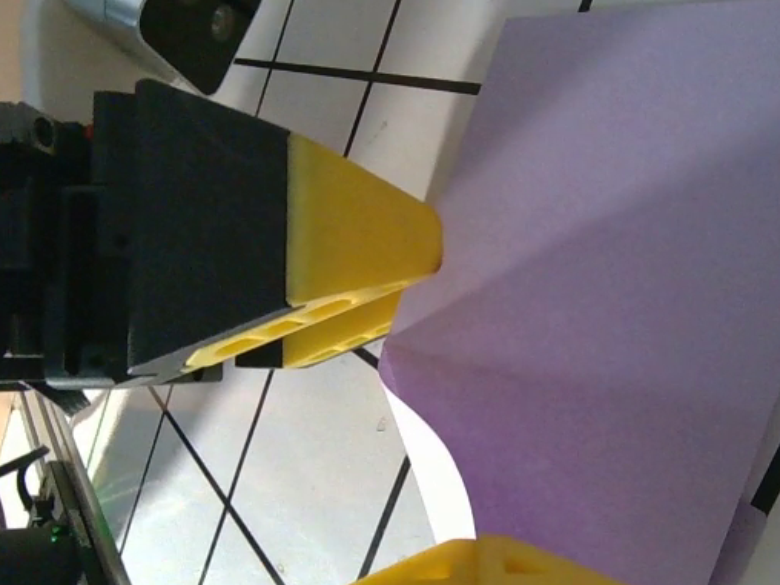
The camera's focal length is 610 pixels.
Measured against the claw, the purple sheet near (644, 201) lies right.
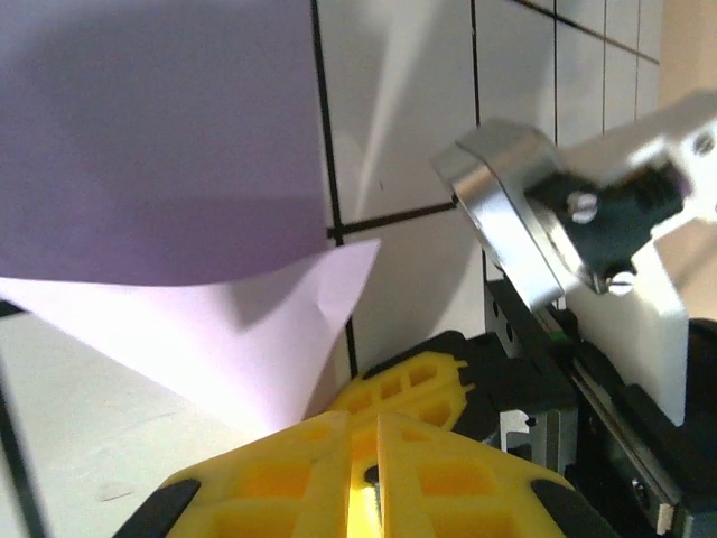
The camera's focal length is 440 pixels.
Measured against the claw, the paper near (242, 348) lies left.
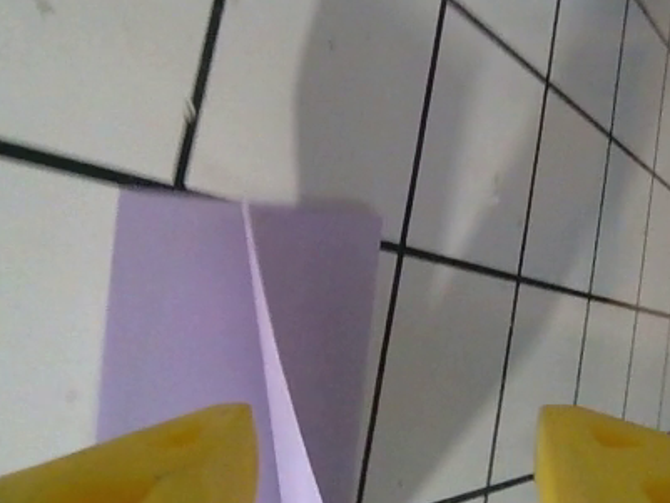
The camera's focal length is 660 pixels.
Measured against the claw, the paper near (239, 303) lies left.
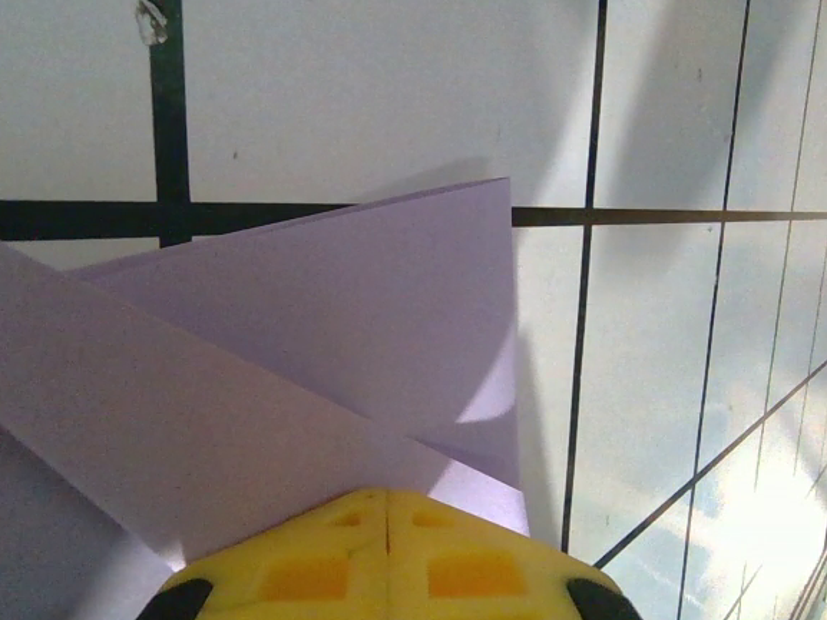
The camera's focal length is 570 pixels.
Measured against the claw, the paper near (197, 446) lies left.
